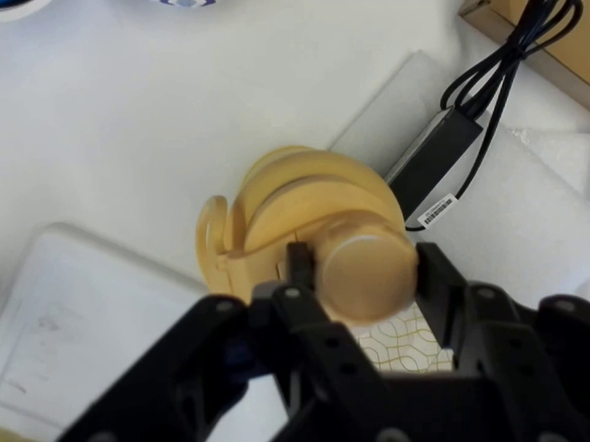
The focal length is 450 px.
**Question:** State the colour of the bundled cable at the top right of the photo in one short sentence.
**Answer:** The bundled cable is black.

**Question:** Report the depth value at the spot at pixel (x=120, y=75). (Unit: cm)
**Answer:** Roughly 36.5cm.

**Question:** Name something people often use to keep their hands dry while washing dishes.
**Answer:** Rubber gloves

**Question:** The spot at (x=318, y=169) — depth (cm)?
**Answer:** Roughly 19.7cm.

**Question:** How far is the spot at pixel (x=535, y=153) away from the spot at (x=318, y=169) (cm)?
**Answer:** Roughly 28.6cm.

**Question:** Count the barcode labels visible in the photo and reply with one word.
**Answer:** One

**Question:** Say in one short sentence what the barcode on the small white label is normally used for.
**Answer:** It is normally scanned to identify an item.

